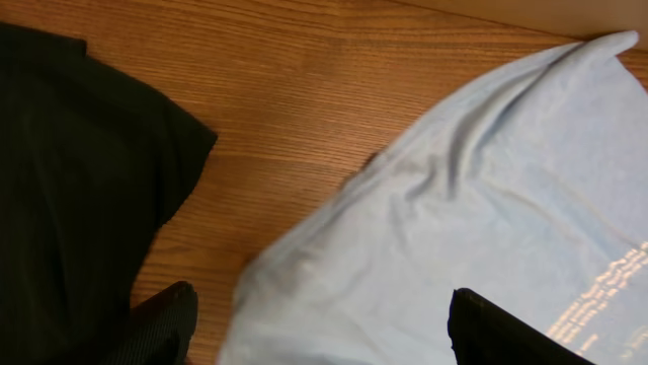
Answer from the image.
Quick one: depth of the spot at pixel 543,320, in mm?
320 mm
I'd like the distance from the camera to the spot at pixel 417,295. I need it in mm.
309 mm
What's the spatial distance between the spot at pixel 282,14 and the spot at pixel 279,63, in mm?
46 mm
How far does the camera sit from the spot at pixel 316,190, in mm?
303 mm
Let me check the distance from the spot at pixel 369,52 to the spot at pixel 316,190. I need it in mm.
139 mm
Estimate depth: the spot at pixel 578,351. I need it in mm.
323 mm
